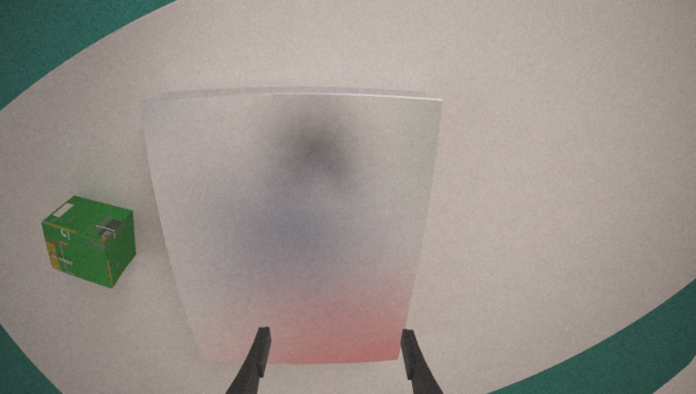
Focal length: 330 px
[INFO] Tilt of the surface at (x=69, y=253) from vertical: 90 deg
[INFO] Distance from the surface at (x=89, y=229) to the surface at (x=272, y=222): 136 millimeters
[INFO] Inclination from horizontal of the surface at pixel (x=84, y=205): 90 deg
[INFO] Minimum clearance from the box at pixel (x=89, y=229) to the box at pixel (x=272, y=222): 41 millimeters
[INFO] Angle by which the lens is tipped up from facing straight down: 25 deg
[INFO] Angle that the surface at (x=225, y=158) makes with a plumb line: 90 deg
